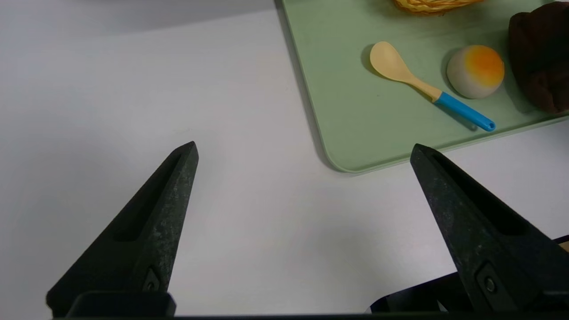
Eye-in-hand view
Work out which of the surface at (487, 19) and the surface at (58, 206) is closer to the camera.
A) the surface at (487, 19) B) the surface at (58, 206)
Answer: B)
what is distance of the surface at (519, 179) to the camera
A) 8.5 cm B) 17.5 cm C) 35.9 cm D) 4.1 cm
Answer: C)
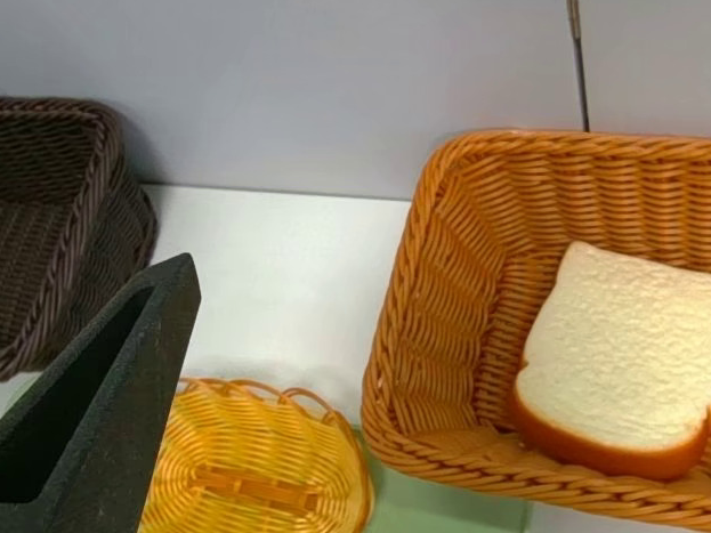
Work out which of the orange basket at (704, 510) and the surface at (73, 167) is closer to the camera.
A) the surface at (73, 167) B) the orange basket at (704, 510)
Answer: B)
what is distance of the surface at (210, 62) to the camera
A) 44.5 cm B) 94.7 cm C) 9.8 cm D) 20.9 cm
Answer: A)
